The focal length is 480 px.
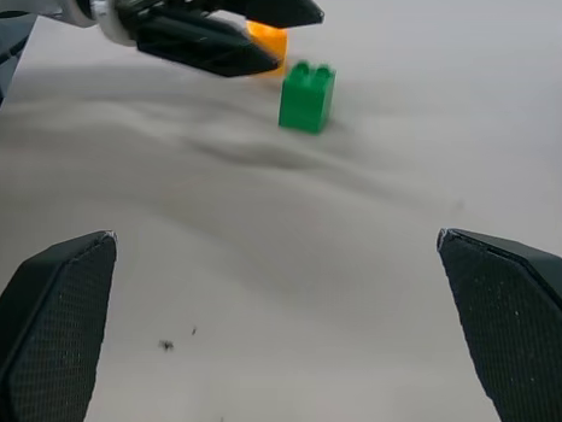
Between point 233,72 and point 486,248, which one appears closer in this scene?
point 486,248

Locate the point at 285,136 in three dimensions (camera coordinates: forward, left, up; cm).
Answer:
(34.6, -0.3, 5.4)

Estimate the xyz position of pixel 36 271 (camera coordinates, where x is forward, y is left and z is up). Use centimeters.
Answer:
(7.2, 3.8, -1.0)

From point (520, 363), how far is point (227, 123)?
298mm

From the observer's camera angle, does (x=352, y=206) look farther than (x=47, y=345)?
Yes

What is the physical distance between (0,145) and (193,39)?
0.174 metres

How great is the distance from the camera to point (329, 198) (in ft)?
0.990

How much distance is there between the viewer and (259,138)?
0.343m

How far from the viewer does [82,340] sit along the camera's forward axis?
0.080 m

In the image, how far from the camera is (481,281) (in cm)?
9.2

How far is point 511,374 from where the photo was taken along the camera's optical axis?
0.271ft

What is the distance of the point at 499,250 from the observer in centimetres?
8.8

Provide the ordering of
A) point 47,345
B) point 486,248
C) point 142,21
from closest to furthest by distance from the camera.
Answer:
point 47,345
point 486,248
point 142,21

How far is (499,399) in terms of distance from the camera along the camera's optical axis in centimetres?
8.6

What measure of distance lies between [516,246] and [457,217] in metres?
0.217

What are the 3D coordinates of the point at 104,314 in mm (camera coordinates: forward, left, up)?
(93, 35, -21)

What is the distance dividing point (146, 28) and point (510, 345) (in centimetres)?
25.0

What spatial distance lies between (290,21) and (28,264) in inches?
11.61

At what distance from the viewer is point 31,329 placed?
6.1 centimetres

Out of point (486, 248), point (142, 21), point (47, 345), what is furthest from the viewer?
point (142, 21)

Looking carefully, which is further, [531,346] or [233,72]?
[233,72]

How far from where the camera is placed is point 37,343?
0.205ft

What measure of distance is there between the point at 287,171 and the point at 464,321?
0.226 m
